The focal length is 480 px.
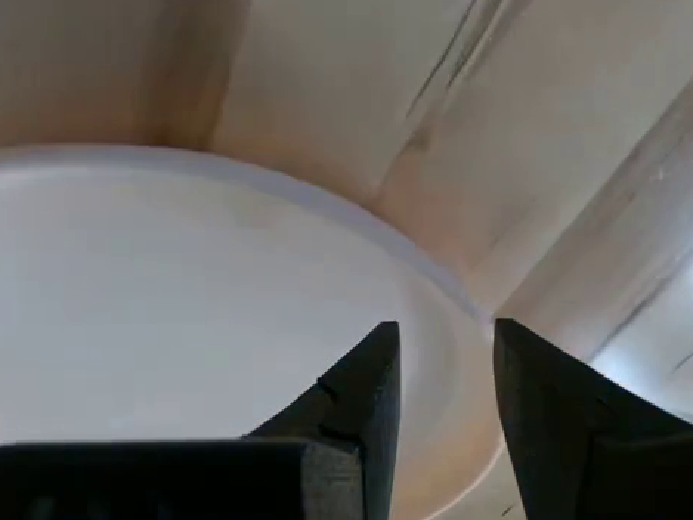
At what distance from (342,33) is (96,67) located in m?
0.050

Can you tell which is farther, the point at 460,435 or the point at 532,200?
the point at 460,435

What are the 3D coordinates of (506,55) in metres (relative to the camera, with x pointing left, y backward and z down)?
(-0.033, -0.096, -0.042)

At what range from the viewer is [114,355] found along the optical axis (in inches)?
6.26

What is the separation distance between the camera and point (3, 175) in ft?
0.362

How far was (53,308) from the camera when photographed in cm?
14.4

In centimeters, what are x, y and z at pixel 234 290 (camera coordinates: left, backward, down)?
(3.1, -13.8, 0.8)

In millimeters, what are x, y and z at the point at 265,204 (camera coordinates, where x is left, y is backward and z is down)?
(19, -116, -13)

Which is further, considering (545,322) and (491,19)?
(545,322)

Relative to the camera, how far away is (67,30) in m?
0.098

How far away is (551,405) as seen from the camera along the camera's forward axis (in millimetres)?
70

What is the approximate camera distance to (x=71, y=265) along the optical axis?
132 millimetres

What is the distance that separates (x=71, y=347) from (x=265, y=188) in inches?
3.56

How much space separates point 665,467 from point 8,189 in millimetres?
132

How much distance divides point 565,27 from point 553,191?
39mm

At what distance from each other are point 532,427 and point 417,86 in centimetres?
7.1

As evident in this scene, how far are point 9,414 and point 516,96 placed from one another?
0.195 m

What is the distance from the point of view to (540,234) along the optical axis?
12.4cm

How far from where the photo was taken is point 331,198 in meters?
0.114

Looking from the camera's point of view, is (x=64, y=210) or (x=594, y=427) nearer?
(x=594, y=427)

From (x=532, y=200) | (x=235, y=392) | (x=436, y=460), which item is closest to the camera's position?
(x=532, y=200)

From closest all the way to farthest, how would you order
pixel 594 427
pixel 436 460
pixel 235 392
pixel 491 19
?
pixel 594 427, pixel 491 19, pixel 235 392, pixel 436 460

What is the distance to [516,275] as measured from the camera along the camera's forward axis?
133 millimetres
